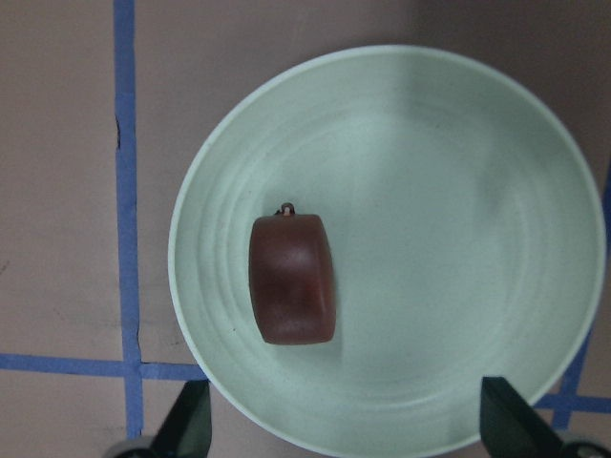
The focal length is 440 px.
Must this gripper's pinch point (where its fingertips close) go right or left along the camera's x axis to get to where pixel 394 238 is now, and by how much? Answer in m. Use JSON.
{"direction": "right", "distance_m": 0.031}

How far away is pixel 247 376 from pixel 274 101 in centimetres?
13.7

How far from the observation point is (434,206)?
0.713 feet

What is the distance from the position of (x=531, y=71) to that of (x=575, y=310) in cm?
11.5

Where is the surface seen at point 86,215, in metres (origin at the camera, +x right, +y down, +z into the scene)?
(-0.115, -0.007, 0.226)

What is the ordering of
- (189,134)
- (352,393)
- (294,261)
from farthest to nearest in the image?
(352,393) → (189,134) → (294,261)

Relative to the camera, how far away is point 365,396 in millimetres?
240

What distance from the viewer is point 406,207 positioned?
218mm

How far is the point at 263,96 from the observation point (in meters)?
0.19

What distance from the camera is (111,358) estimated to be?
245 mm

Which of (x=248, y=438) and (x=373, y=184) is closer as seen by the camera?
(x=373, y=184)

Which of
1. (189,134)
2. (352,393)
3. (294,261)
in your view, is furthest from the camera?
(352,393)

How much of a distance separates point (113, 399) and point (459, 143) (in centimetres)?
23.3

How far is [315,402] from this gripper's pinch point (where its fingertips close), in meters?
0.09

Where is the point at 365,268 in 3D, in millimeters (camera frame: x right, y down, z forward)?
(28, 21, 226)

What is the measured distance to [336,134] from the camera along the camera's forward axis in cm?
21.0

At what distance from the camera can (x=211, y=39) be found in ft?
0.67

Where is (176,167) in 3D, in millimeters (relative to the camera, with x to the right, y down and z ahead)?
(-66, -30, 219)

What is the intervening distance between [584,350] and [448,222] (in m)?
0.11

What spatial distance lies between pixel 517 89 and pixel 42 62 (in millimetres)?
218

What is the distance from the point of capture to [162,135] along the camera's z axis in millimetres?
216

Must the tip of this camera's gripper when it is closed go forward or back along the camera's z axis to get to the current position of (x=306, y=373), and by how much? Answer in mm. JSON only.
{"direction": "forward", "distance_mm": 77}

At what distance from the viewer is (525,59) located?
0.669 ft

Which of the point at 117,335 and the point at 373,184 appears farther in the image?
the point at 117,335

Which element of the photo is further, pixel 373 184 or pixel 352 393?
pixel 352 393

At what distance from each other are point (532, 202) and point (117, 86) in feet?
0.68

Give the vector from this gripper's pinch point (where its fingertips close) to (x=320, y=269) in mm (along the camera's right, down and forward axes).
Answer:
(-7, -40, 33)
